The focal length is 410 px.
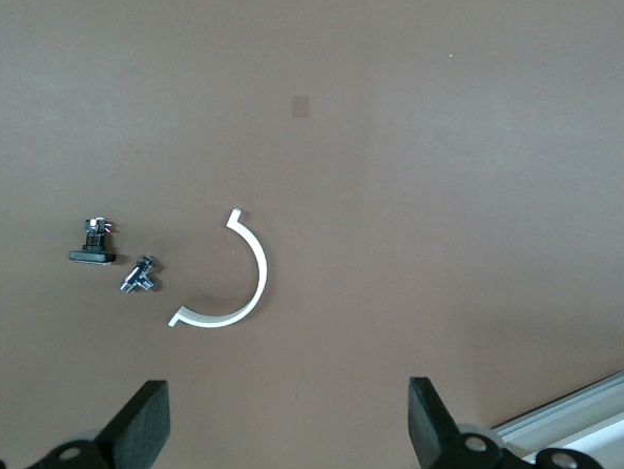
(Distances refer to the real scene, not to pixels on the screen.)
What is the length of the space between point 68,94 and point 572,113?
0.694m

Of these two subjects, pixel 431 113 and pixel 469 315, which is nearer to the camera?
pixel 431 113

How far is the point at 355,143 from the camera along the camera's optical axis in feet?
1.851

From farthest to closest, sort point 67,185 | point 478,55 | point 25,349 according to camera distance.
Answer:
point 25,349 > point 67,185 > point 478,55

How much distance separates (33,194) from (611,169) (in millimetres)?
822

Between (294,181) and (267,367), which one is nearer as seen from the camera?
(294,181)

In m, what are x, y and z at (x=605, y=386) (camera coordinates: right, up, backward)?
(0.436, -0.226, -0.595)

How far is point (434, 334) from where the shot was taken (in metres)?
0.604

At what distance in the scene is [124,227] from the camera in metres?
0.589

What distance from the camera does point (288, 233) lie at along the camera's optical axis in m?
0.586

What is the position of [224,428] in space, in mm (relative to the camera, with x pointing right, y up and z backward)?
(-137, -303, -634)

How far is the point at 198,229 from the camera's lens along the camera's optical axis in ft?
1.927

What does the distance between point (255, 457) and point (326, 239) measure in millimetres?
367

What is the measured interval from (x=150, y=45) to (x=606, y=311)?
75.3cm

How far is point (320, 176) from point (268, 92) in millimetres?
135

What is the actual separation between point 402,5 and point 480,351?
0.502m

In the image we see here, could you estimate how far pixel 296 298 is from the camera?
600mm

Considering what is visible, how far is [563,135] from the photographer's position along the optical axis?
1.822 feet

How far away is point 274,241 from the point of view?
588 mm

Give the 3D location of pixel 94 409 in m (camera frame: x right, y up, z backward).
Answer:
(-0.340, -0.273, -0.633)

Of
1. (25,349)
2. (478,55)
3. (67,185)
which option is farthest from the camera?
(25,349)

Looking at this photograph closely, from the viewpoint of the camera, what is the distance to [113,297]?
1.984ft
